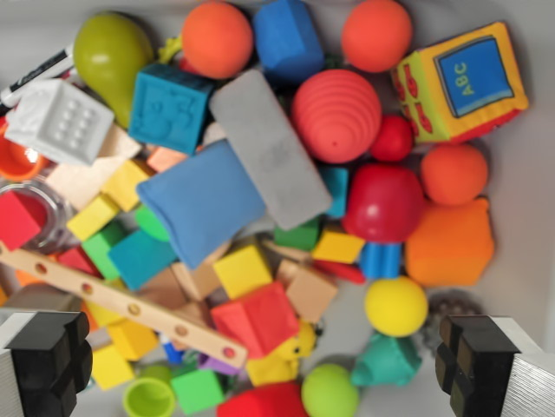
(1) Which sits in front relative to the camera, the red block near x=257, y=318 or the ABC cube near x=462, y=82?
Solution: the ABC cube
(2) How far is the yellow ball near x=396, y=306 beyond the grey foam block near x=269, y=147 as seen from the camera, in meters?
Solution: 0.059 metres
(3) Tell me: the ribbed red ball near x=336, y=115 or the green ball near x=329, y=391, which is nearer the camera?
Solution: the ribbed red ball
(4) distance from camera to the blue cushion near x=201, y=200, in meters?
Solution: 0.373 metres
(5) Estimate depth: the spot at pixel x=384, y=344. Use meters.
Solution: 0.441 metres
